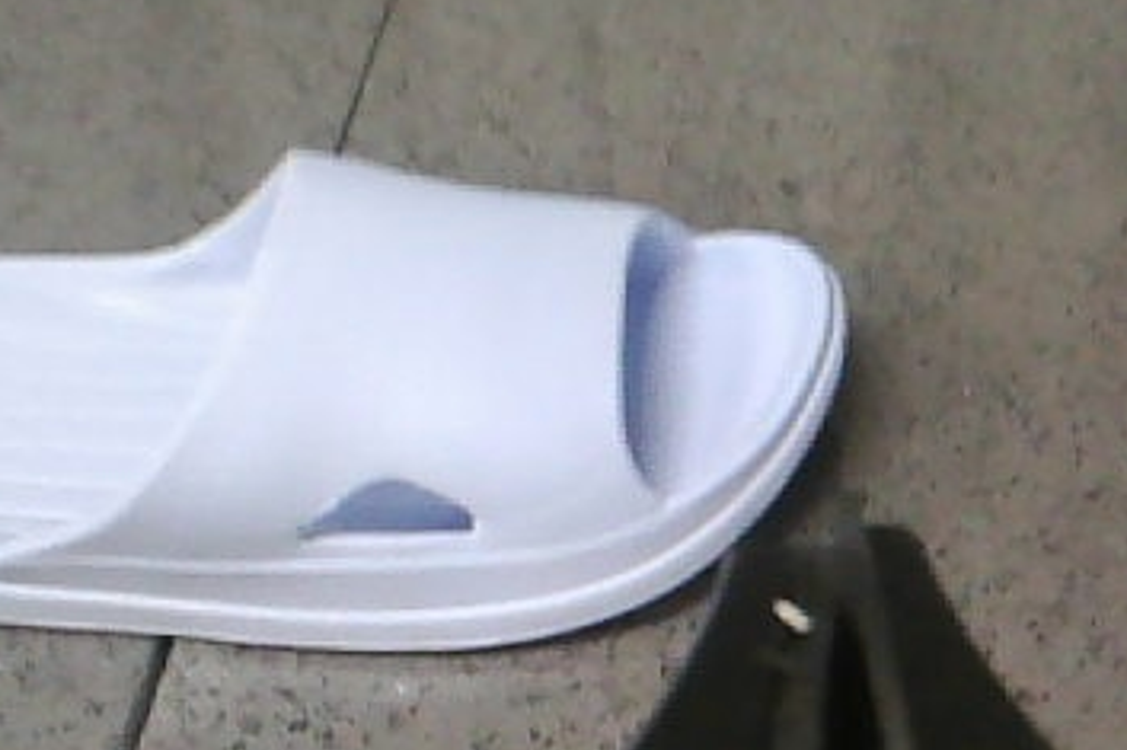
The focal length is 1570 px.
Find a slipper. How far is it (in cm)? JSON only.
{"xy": [394, 413], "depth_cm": 29.8}
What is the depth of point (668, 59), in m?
0.47
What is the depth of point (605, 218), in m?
0.34
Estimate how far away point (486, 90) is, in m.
0.46
